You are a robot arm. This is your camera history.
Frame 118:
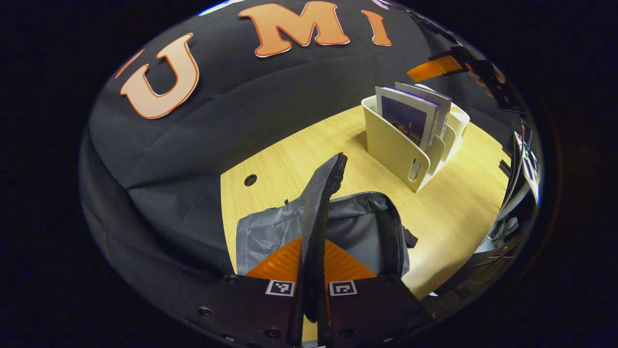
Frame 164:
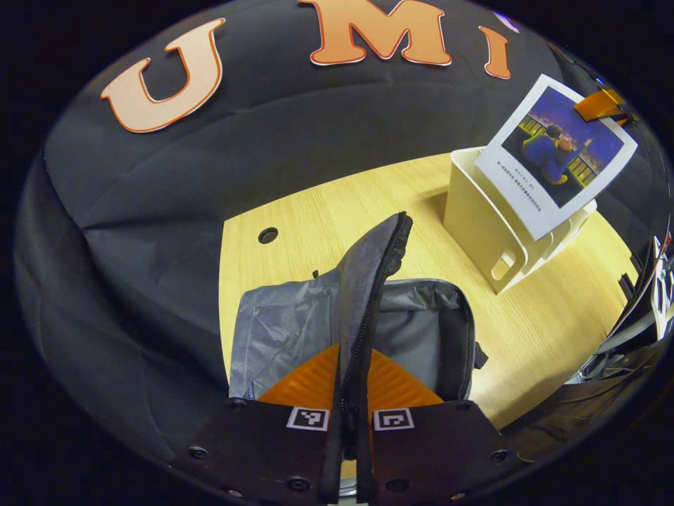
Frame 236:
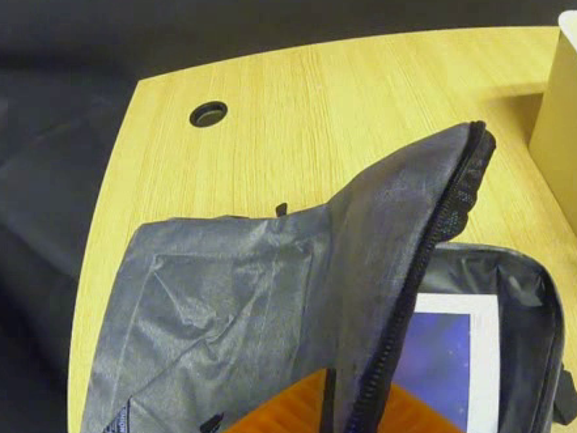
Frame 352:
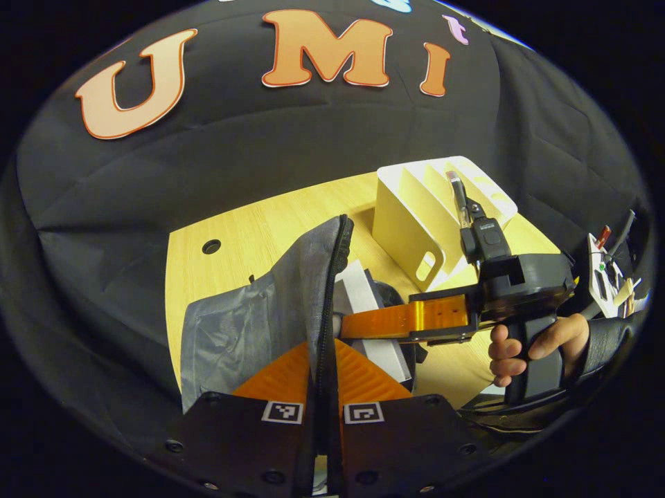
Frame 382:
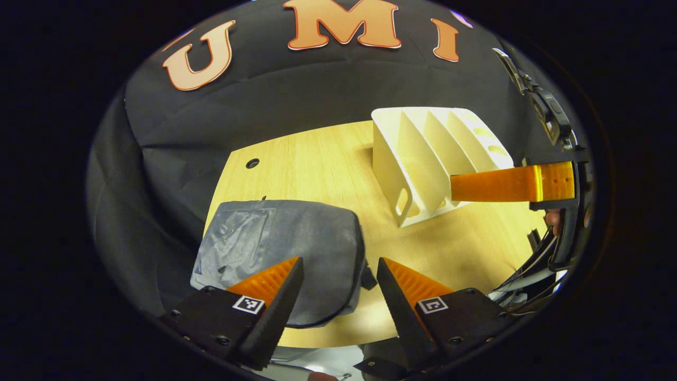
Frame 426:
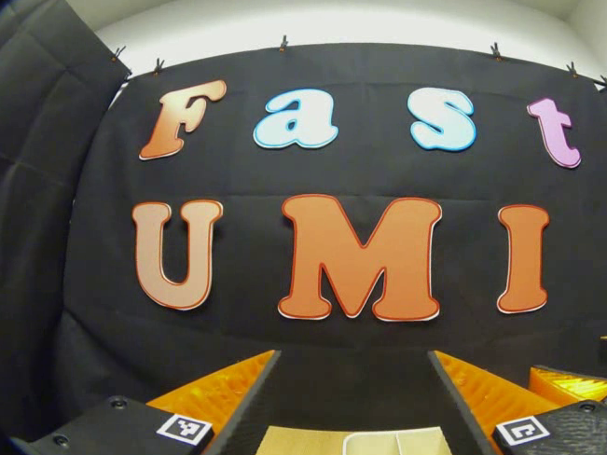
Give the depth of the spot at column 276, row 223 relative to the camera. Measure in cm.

70.3

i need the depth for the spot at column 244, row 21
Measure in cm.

97.1

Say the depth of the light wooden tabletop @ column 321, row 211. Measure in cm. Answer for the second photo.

56.3

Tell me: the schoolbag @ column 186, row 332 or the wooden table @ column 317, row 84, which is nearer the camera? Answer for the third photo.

schoolbag

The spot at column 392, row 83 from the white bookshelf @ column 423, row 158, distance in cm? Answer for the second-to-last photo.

41.3

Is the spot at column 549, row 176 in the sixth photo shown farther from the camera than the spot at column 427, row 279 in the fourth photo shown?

Yes.

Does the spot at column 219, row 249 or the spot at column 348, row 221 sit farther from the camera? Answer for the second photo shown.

spot at column 219, row 249

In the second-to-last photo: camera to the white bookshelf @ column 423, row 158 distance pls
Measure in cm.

33.1

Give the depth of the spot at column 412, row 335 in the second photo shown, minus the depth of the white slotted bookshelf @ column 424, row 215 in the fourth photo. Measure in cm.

-14.3

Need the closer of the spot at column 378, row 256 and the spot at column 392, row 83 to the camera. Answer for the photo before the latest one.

spot at column 378, row 256

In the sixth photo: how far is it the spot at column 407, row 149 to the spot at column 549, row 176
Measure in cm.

40.7

